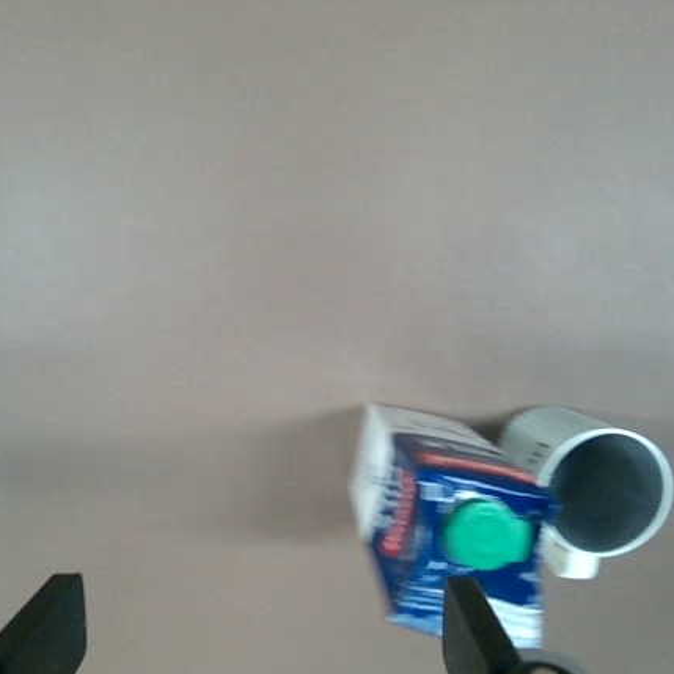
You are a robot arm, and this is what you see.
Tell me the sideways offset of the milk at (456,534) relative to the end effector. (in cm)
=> right 7.8 cm
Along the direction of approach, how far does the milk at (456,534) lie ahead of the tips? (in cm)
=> about 10.0 cm
